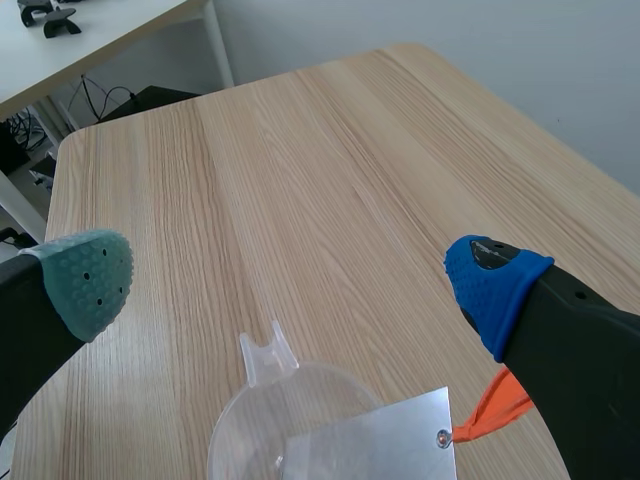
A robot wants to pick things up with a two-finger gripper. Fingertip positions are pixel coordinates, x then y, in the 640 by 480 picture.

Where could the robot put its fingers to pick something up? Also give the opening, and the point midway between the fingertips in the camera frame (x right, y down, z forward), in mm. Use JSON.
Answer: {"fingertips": [[219, 344], [308, 378]], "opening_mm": 69, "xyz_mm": [-44, 83, 263]}

